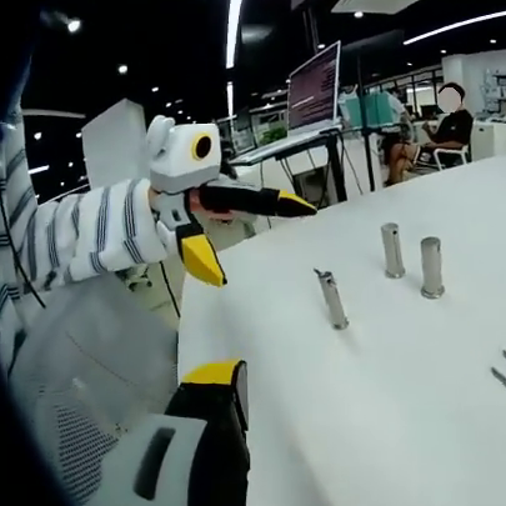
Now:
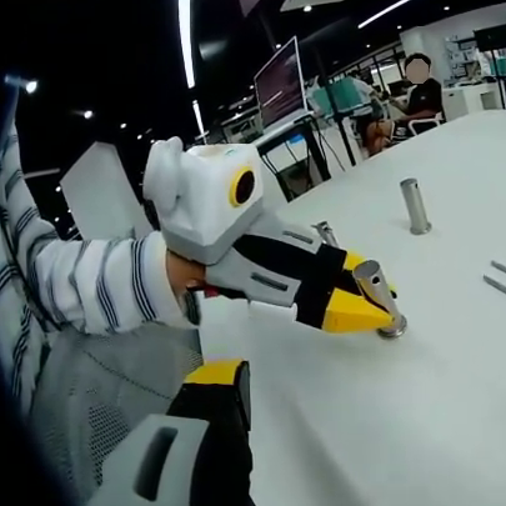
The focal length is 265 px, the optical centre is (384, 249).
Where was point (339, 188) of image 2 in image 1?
[353, 218]
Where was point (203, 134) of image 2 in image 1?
[230, 117]
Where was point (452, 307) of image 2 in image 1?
[452, 398]
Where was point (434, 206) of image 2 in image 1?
[449, 264]
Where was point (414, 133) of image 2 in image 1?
[438, 162]
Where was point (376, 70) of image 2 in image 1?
[412, 90]
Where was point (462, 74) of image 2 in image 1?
[495, 110]
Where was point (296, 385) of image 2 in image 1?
[272, 442]
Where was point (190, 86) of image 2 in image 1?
[228, 67]
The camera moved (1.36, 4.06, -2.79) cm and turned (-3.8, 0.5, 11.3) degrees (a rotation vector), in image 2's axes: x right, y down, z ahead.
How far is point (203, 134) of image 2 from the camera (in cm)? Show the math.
Same point in image 1: (230, 117)
Lens distortion: too large to triangulate
Depth ≈ 390.1 cm
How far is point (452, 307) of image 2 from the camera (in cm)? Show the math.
Same point in image 1: (452, 398)
Lens distortion: too large to triangulate
Depth ≈ 20.6 cm
